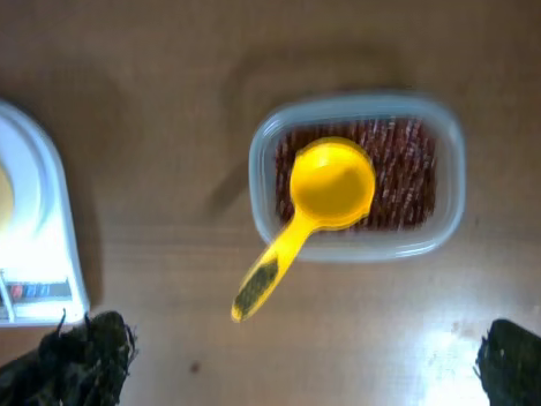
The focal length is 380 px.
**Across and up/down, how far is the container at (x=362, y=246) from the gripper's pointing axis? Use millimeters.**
40 millimeters right, then 84 millimeters down.

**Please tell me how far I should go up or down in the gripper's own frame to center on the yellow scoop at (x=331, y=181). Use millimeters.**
38 millimeters down.

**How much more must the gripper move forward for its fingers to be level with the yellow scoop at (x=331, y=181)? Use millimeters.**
198 millimeters.

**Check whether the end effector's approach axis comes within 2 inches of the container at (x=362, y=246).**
No.

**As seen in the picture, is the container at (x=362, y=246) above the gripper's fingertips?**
Yes.

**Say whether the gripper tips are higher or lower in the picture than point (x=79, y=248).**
Lower.

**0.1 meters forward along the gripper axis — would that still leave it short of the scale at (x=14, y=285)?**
Yes.

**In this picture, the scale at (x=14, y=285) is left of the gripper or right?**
Left.

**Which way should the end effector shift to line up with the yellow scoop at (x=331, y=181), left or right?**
Right.

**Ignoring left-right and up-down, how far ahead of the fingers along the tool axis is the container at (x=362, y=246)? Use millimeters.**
179 millimeters.

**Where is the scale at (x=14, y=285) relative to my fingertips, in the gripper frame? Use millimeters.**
294 millimeters left, then 160 millimeters down, then 224 millimeters forward.

